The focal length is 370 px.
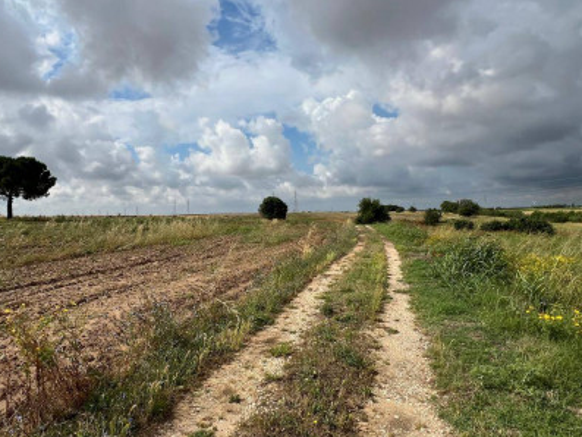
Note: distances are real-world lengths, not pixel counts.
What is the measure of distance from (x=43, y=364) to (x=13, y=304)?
569cm

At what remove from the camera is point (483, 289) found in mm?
10769

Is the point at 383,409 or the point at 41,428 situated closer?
the point at 41,428

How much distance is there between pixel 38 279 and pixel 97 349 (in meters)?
7.21

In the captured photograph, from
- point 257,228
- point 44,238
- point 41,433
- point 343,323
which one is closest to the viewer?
point 41,433

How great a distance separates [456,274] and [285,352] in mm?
8355

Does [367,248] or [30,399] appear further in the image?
[367,248]

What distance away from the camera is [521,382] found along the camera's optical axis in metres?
5.56

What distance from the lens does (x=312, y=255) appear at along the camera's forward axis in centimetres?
1767

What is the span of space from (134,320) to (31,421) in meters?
3.43

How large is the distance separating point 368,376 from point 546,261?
30.3 ft

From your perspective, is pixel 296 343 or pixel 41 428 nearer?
pixel 41 428

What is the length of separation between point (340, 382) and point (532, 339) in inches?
157

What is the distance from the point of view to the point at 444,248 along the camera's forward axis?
19.7 metres

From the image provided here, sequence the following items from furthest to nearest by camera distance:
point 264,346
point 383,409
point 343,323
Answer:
point 343,323 → point 264,346 → point 383,409

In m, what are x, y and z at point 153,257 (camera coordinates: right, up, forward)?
(-6.79, -1.94, 17.47)

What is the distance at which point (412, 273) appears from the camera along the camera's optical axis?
14636mm

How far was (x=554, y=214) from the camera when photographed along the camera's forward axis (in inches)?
2506

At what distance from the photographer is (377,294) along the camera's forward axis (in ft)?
33.7

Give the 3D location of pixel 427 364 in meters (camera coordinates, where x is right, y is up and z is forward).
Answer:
(2.20, -2.44, 6.45)

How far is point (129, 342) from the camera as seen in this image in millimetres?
6070

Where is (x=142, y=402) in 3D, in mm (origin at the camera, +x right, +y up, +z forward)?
(-1898, -2338, 4553)

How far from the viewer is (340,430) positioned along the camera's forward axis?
4.38 metres
